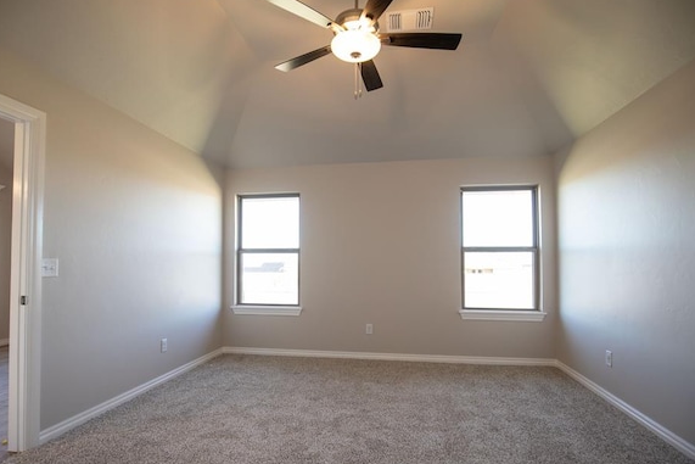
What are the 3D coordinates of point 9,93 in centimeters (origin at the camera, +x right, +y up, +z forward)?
(-203, 83, 199)

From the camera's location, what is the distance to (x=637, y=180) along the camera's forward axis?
268 cm

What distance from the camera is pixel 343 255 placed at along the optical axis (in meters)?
4.27

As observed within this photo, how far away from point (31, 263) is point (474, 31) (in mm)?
3624

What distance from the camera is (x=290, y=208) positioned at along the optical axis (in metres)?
4.47

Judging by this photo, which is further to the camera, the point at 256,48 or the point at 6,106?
the point at 256,48

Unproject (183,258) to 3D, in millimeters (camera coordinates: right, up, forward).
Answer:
(-1768, -291, 3599)

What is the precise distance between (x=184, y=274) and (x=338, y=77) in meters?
2.57

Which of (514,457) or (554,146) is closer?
(514,457)

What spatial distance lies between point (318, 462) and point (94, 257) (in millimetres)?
2185

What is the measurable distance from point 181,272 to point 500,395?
3.31 meters

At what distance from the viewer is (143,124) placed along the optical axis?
304 cm

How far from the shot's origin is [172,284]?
3.40 metres

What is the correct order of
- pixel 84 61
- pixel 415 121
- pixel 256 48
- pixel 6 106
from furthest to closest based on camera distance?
pixel 415 121
pixel 256 48
pixel 84 61
pixel 6 106

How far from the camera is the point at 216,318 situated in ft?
13.8

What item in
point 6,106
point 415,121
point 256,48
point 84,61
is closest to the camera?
point 6,106

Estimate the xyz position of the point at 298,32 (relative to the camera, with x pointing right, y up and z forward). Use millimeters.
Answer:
(-405, 1625, 2847)

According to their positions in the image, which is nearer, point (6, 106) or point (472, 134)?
point (6, 106)

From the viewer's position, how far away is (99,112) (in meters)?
2.60

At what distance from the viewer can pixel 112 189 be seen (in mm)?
2714

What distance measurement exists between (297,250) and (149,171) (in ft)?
6.26

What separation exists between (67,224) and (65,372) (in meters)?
1.02

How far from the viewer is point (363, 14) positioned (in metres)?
1.91
